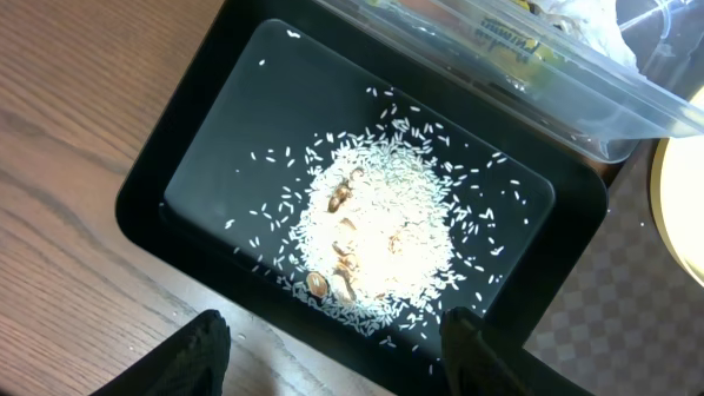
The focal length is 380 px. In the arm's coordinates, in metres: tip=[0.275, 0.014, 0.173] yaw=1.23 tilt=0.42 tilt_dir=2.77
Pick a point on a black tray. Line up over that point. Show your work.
Black tray: pixel (174, 212)
Spot straight below the gripper: (324, 231)
Gap right in the image ≈ -0.109 m
Gap up in the image ≈ 0.011 m
Image right, in the arm's axes = (cos(yaw), sin(yaw)) = (cos(1.23), sin(1.23)) = (0.334, 0.942)
Image up, in the arm's axes = (-sin(yaw), cos(yaw)) = (-0.942, 0.334)
Move = gap right × image right + gap up × image up = -0.109 × (0.334, 0.942) + 0.011 × (-0.942, 0.334) = (-0.047, -0.099) m
Goal = tip + move = (0.275, 0.014) + (-0.047, -0.099) = (0.228, -0.085) m
Distance to move = √((-0.047)² + (-0.099)²) = 0.110 m
Lined up already (within 0.02 m)? 0.110 ≥ 0.02, so no
